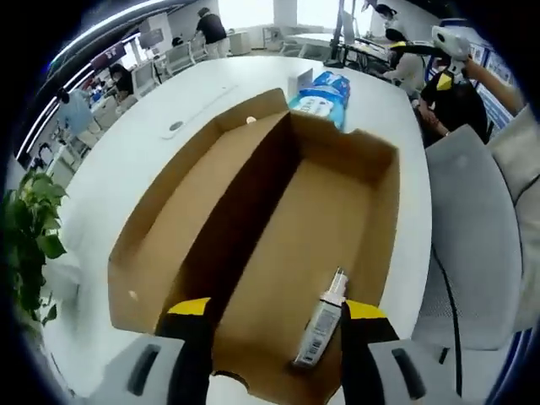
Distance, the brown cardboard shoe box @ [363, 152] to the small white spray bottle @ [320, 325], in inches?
8.6 inches.
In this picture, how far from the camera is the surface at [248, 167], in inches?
6.8 inches.
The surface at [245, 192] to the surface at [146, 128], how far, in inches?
19.1 inches.
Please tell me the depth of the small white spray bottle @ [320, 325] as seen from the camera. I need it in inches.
6.0 inches.
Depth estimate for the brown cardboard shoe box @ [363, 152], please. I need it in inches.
8.3 inches.
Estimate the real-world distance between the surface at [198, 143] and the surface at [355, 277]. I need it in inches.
12.3 inches.
